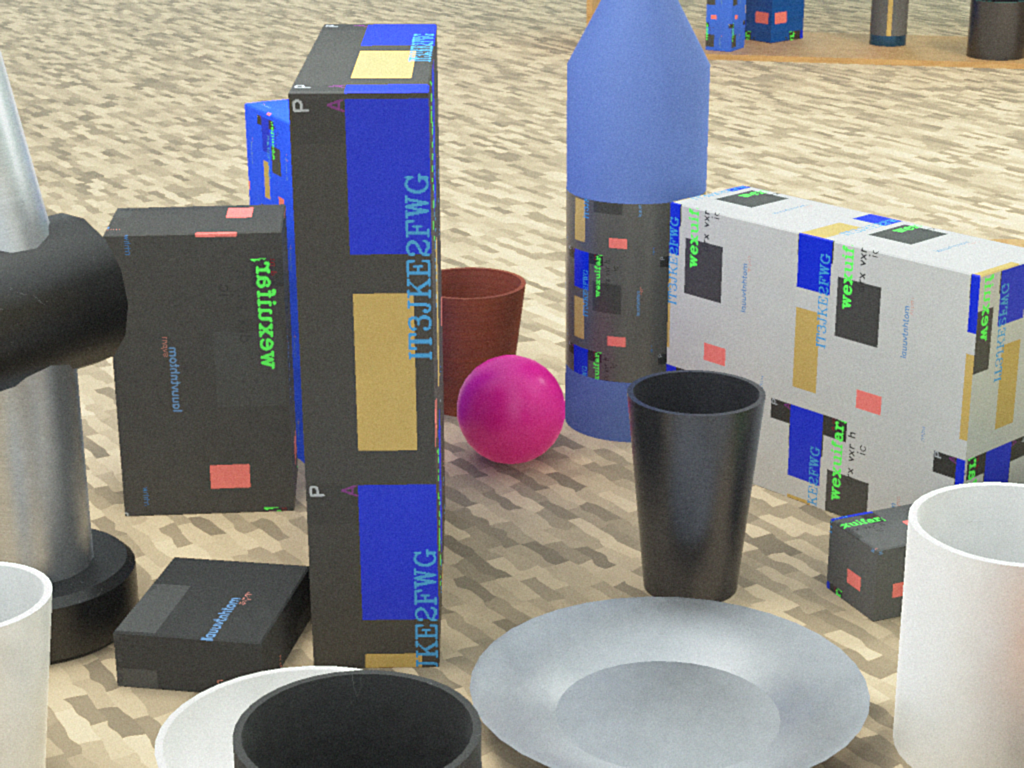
How far are the plate at (669, 687) and the surface at (595, 277) from each other? Use centimetres. Digits only.
35.2
So how far away from us is the surface at (920, 322) in this picture? Use centimetres. Digits only.
98.3
Check if the ball at (511, 409) is closer to camera than the mug at (963, 630). Answer yes or no.
no
Depth reading at the box at (205, 360)? Use centimetres. Digits only.
103.4
